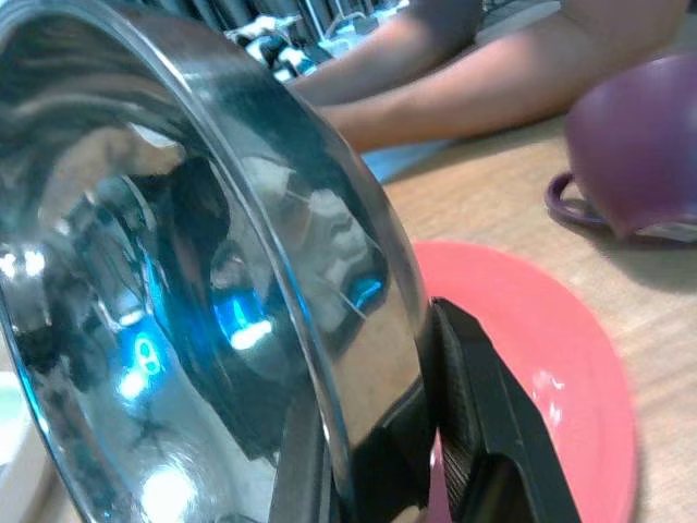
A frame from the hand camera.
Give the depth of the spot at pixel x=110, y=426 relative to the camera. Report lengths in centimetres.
17.6 centimetres
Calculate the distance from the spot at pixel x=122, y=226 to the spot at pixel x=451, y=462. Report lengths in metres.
0.147 metres
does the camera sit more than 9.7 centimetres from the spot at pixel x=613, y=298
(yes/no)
yes
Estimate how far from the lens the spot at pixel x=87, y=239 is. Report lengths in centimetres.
16.7 centimetres
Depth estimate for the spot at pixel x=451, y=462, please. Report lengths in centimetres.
7.2 centimetres
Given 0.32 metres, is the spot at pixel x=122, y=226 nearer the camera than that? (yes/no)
yes
